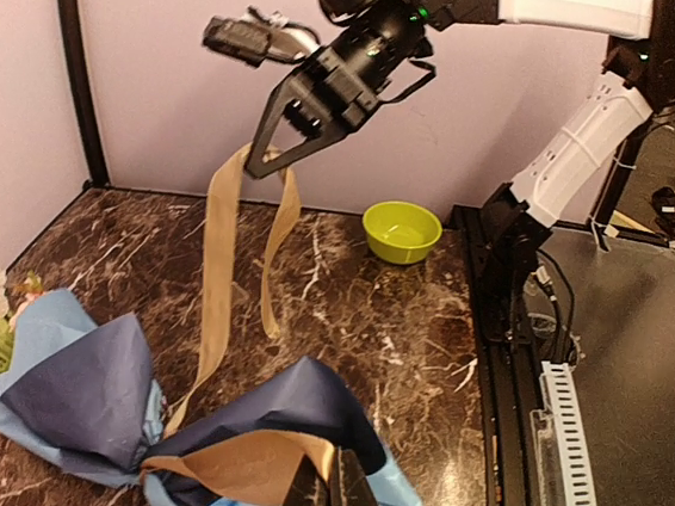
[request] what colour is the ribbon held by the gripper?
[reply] tan
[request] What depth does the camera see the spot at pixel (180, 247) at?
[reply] around 58.6 cm
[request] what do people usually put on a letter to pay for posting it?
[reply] a stamp
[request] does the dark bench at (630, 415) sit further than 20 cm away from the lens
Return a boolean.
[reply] true
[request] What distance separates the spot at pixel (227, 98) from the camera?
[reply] around 65.4 cm
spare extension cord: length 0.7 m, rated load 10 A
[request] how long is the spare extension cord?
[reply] 0.7 m
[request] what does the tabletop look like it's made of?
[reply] it looks like dark brown marble with pale veins.
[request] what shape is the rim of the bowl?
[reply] round
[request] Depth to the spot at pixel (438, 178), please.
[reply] around 69.9 cm
